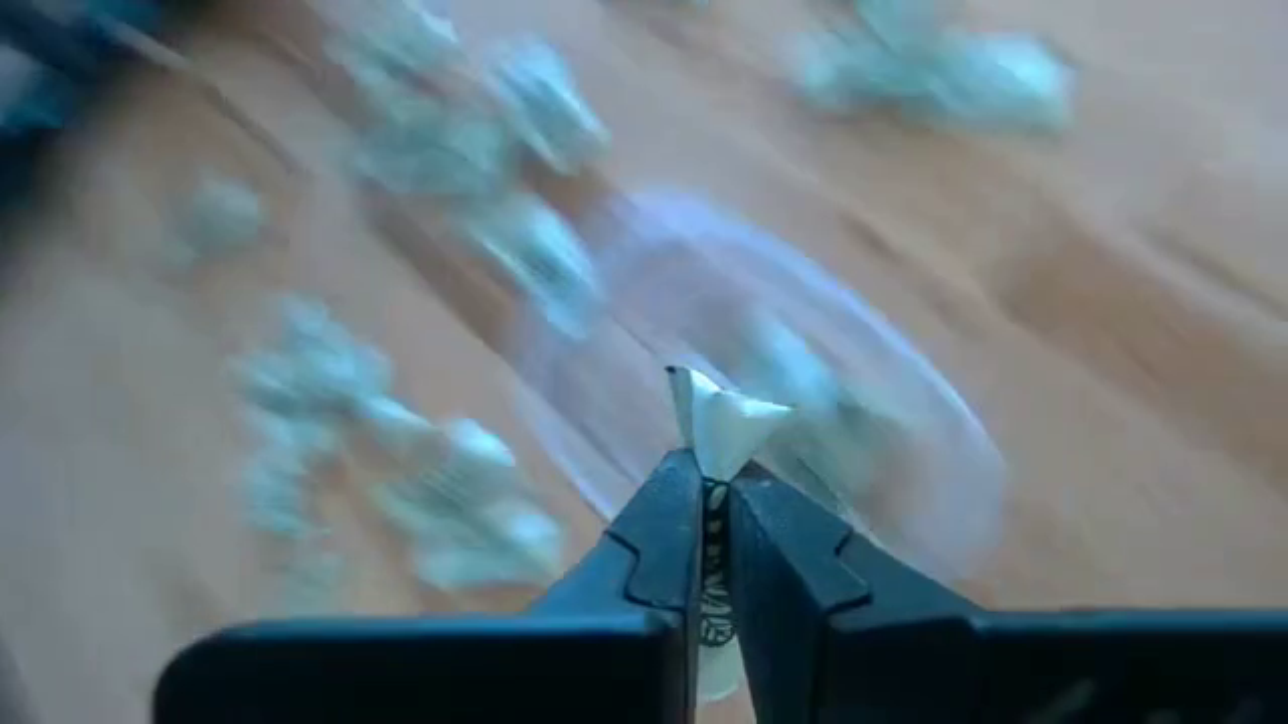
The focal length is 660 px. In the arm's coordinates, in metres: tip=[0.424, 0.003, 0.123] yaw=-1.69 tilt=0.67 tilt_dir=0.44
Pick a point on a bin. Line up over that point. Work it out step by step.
Bin: at (826, 453)
Going straight down, the gripper lands at: (825, 484)
Gap right in the picture ≈ 0.001 m
Gap up in the picture ≈ 0.010 m
Picture right, in the arm's axes = (cos(yaw), sin(yaw)) = (cos(-1.69), sin(-1.69)) = (-0.119, -0.993)
Picture up, in the arm's axes = (-sin(yaw), cos(yaw)) = (0.993, -0.119)
Move = gap right · picture right + gap up · picture up = 0.001 · (-0.119, -0.993) + 0.010 · (0.993, -0.119) = (0.010, -0.002) m
New position = tip + move = (0.424, 0.003) + (0.010, -0.002) = (0.434, 0.001) m
Distance to move = √(0.010² + (-0.002)²) = 0.010 m
Lined up before moving (within 0.02 m)? 0.010 < 0.02, so yes
